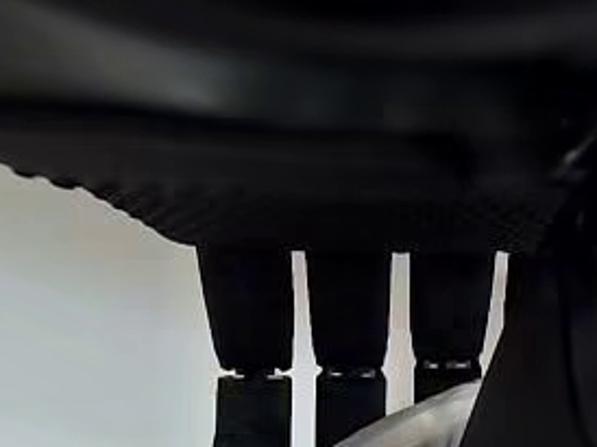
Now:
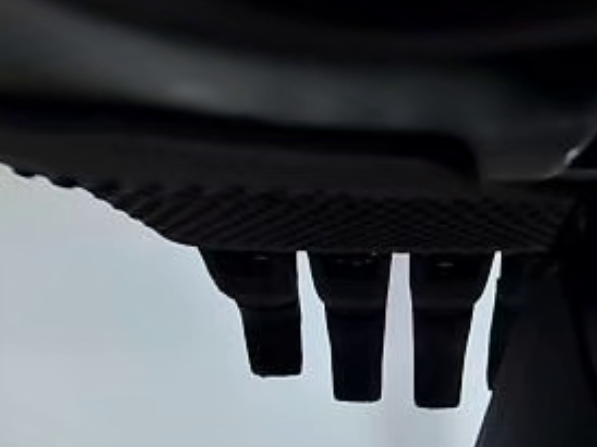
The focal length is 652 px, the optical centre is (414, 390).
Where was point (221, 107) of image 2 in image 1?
on the gripper
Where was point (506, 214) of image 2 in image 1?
on the gripper
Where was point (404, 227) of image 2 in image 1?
on the gripper
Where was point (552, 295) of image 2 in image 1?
on the gripper
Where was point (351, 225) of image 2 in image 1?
on the gripper
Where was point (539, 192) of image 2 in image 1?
on the gripper
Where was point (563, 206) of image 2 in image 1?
on the gripper
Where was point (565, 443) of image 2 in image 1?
on the gripper
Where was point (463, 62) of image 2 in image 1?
on the gripper
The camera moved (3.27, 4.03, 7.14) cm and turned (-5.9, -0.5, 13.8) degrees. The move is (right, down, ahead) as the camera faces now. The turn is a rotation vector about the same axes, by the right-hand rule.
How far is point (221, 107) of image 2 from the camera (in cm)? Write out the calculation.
Match in image 1: it moves with the camera, so can't triangulate
Depth ~ 5.4 cm
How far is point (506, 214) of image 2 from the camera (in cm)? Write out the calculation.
Match in image 1: it moves with the camera, so can't triangulate
Depth ~ 7.0 cm
